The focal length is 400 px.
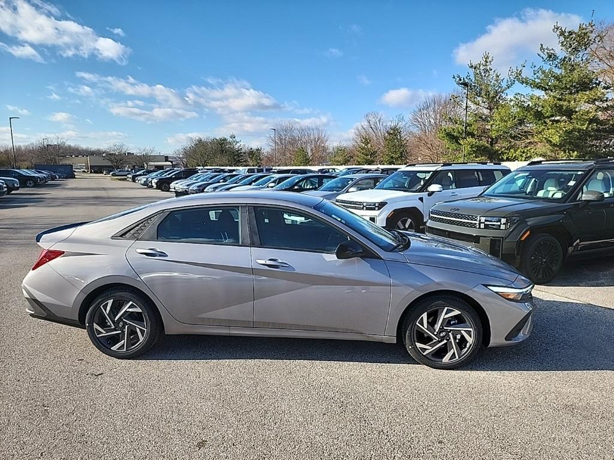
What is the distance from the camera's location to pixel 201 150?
75.2m

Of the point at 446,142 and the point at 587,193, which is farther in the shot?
the point at 446,142

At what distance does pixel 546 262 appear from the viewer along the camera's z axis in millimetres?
6066

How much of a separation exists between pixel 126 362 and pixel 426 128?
5733 centimetres

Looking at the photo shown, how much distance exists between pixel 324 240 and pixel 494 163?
885 cm

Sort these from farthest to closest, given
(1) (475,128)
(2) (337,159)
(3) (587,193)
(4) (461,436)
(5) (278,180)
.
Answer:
(2) (337,159)
(1) (475,128)
(5) (278,180)
(3) (587,193)
(4) (461,436)

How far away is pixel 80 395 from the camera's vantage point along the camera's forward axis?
10.3 ft

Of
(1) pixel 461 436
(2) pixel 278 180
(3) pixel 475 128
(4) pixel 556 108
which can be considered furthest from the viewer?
(3) pixel 475 128

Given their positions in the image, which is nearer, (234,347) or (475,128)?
(234,347)

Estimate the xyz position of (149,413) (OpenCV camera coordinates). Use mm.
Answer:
(-1156, 1345, 2914)

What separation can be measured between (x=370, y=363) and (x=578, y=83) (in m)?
25.8

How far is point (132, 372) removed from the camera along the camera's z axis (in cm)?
350

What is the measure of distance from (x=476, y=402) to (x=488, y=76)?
118 ft

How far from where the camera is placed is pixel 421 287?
3.44 meters

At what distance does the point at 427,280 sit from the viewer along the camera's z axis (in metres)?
3.44

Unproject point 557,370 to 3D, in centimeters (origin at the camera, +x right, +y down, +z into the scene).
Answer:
(223, 125, 353)

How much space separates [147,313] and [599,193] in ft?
22.0

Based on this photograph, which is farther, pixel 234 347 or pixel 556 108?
pixel 556 108

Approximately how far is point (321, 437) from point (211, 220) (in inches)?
82.4

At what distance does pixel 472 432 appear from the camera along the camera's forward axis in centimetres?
270

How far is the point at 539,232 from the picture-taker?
602 cm

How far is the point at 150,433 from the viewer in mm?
2691

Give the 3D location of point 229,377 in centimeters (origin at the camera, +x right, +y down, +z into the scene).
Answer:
(-66, 126, 342)
